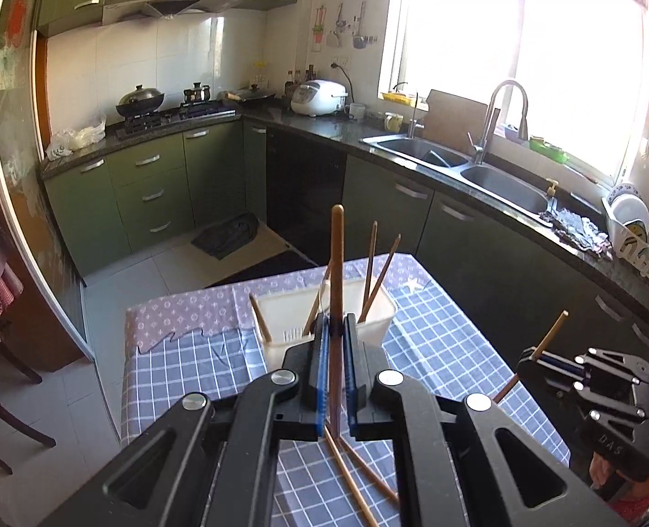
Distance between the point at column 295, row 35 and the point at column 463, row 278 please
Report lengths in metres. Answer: 1.96
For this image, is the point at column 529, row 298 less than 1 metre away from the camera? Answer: yes
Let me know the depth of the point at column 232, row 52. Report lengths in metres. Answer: 1.66
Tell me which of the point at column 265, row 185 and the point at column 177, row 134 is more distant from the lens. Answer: point at column 265, row 185
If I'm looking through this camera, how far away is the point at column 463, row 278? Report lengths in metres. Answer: 0.90
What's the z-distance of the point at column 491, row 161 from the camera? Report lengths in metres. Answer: 1.10
